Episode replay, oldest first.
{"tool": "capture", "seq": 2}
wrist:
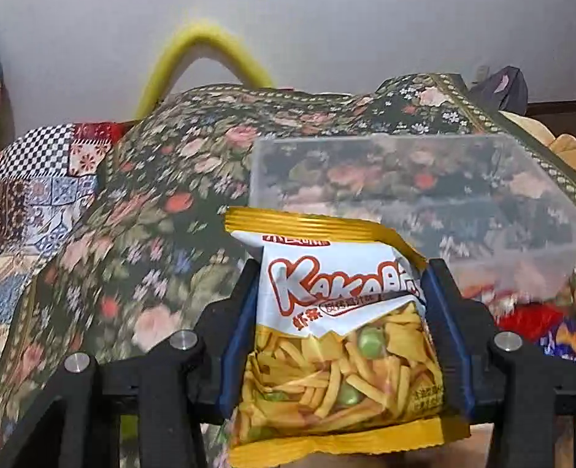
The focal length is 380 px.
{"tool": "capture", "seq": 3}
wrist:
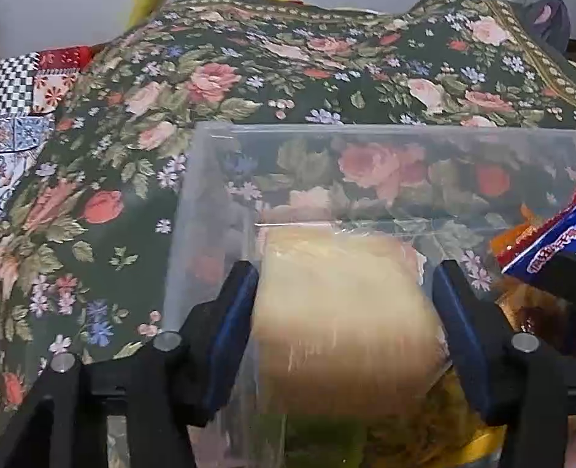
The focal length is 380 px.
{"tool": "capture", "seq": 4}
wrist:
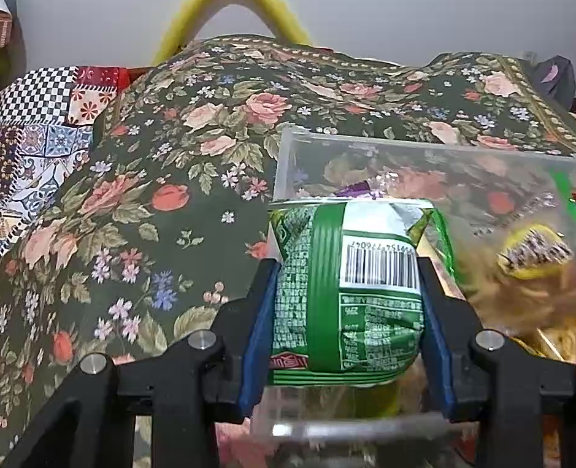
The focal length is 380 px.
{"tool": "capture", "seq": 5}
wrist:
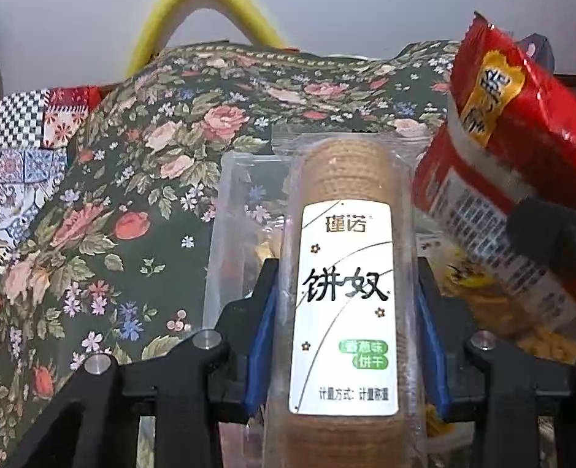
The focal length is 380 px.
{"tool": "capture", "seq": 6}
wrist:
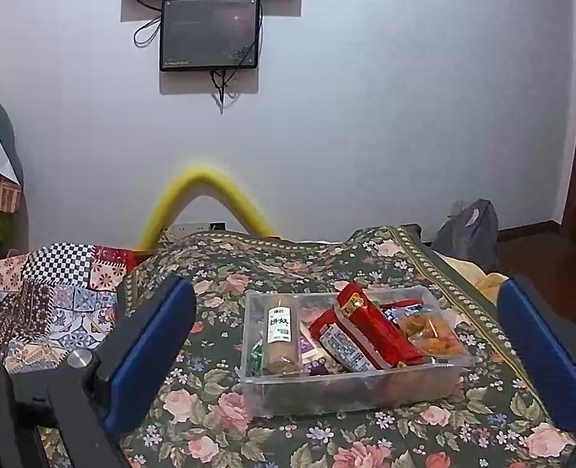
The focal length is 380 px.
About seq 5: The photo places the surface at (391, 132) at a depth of 13.7 in.
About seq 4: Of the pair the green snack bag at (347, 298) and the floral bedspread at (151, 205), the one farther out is the floral bedspread.
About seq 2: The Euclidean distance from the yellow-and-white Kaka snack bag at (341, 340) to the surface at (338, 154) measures 10.2 in.
